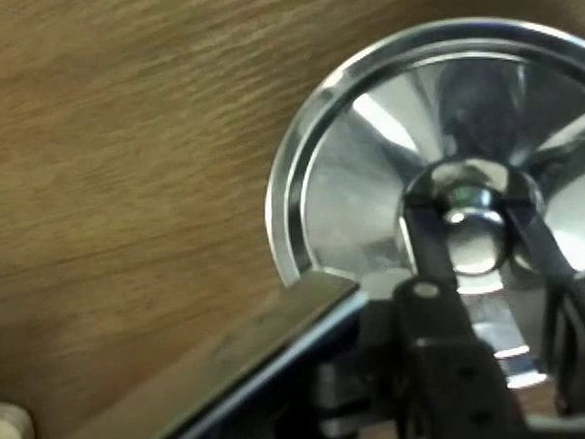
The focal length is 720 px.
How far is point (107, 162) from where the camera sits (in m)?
0.207

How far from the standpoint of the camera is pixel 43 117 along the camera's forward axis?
203 millimetres

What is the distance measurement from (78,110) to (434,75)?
9.7 cm

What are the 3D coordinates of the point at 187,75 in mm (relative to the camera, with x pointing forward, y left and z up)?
(190, 27, 38)

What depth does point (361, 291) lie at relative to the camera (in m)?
0.127

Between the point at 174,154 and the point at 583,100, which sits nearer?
the point at 583,100

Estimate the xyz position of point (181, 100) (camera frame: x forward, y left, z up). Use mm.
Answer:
(194, 29, 32)

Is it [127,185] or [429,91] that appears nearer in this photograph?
[429,91]

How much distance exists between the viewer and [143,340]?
0.773 feet

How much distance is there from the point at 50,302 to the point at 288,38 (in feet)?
0.377

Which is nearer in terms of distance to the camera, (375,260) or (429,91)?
(429,91)

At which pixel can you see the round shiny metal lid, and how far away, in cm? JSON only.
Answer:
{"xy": [358, 191], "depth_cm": 18.1}

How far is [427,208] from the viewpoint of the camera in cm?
17.1

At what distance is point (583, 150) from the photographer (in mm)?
168

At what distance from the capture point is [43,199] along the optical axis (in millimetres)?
216

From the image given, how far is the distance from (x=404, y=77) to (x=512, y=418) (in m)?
0.099

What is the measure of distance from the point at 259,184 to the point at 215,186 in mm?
13

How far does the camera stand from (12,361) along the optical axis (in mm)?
248
